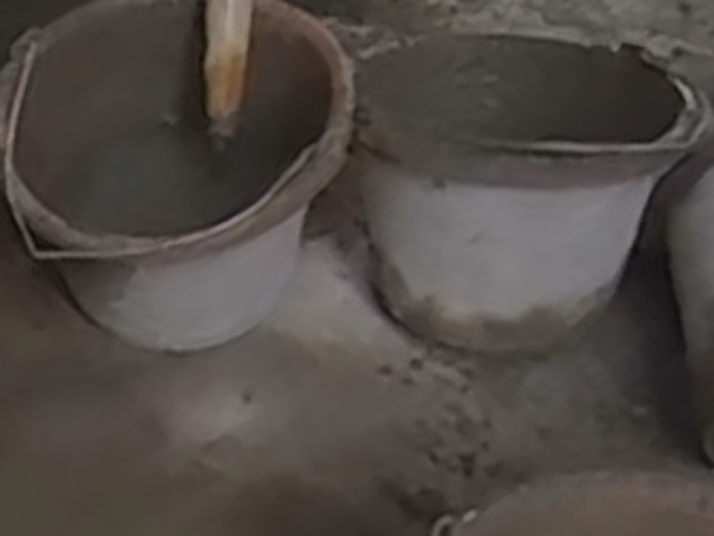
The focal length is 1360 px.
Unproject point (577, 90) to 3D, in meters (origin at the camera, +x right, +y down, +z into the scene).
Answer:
(0.156, -0.128, 0.999)

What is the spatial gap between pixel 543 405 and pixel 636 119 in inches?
8.37

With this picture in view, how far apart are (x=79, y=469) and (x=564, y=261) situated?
12.67 inches

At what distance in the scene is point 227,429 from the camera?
867 millimetres

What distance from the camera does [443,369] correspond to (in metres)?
0.945

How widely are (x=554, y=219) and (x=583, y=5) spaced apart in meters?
0.602

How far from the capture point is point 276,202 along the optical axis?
789 millimetres

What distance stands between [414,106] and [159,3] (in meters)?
0.217

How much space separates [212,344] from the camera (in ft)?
2.967

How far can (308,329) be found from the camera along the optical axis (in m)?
0.950

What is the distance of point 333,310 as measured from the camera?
974mm

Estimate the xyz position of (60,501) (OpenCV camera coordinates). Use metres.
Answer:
(-0.173, 0.136, 0.789)

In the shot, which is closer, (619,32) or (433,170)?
(433,170)

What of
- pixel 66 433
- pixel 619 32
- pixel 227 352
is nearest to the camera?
pixel 66 433

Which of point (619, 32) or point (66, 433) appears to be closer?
point (66, 433)

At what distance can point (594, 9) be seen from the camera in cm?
137.7

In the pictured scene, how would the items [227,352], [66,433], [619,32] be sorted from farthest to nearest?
[619,32] > [227,352] > [66,433]

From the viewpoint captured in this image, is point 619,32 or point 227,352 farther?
point 619,32

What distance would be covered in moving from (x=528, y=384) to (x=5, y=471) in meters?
0.357

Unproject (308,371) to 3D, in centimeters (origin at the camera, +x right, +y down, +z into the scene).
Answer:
(-3.3, 6.9, 92.5)

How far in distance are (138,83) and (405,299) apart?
235 millimetres

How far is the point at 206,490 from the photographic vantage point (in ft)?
2.705

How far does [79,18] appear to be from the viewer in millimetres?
893
